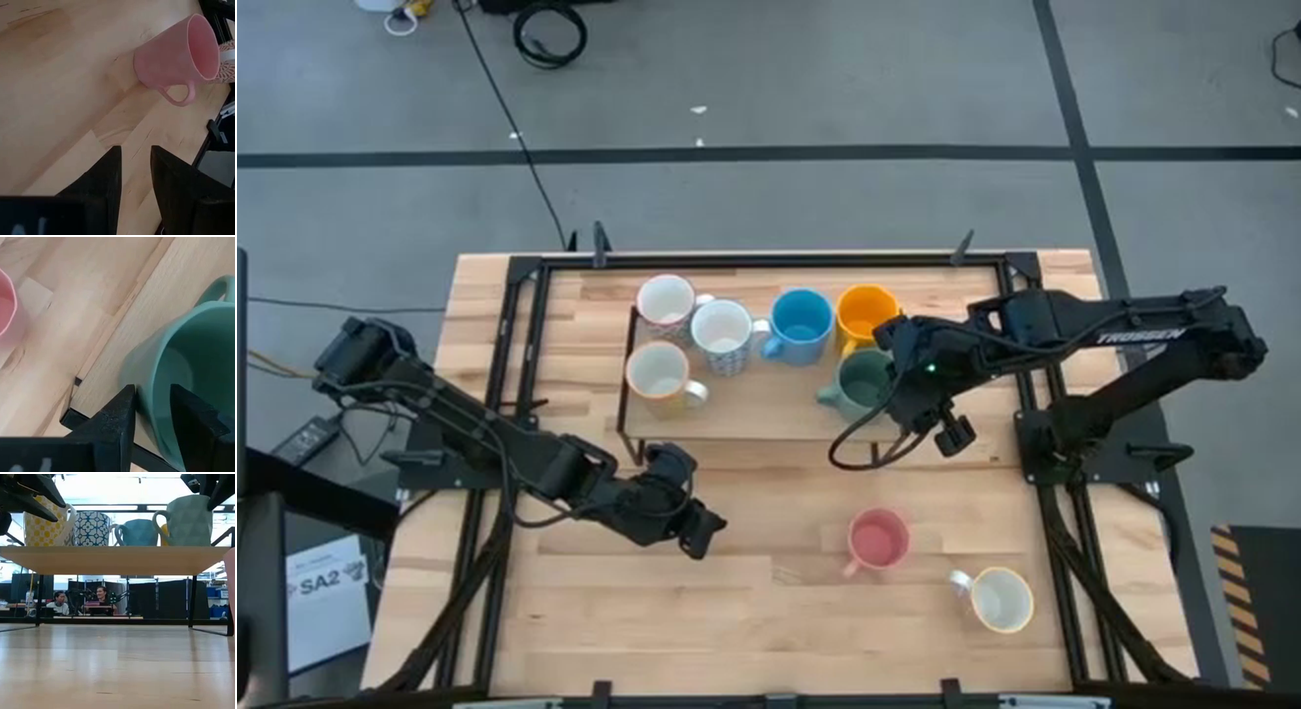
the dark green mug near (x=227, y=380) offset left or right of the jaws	right 5.1 cm
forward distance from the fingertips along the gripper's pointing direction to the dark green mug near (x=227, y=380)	3.1 cm
